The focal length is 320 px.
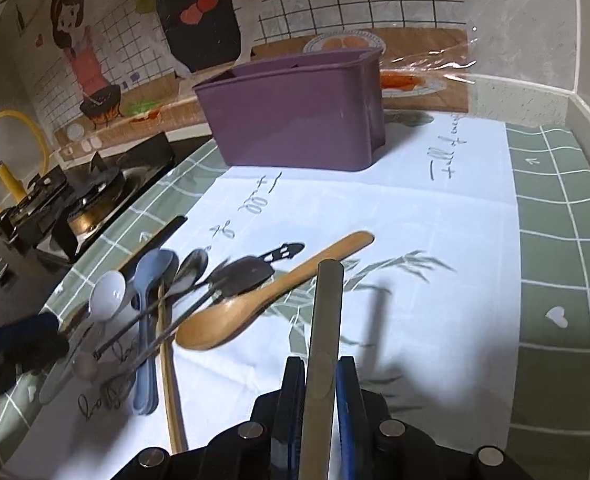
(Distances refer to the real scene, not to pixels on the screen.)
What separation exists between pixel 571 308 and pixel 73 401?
0.343m

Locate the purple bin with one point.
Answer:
[295,120]

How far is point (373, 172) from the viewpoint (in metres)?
0.291

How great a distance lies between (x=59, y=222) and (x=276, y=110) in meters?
0.261

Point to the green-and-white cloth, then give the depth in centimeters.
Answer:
[579, 306], 13.4 centimeters

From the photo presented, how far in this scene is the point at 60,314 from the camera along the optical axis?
0.799ft

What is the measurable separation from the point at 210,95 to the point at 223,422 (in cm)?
30.6

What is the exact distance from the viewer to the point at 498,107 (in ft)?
1.076

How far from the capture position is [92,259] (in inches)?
11.22

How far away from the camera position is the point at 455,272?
0.603ft

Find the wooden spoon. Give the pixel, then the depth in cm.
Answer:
[268,295], 20.4 cm

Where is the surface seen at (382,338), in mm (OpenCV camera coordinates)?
(47, 52, 165)

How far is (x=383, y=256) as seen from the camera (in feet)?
0.690

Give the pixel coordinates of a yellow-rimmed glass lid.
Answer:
(6, 158)

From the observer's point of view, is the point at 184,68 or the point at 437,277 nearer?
the point at 437,277

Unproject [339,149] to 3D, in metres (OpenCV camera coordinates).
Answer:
(0.040, -0.084, 0.288)

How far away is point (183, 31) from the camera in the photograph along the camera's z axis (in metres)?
0.458

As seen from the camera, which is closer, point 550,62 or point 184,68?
point 550,62

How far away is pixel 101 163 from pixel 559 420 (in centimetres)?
63.2

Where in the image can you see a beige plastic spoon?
(318, 347)

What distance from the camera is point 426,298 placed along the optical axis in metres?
0.176

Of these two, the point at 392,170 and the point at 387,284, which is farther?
the point at 392,170
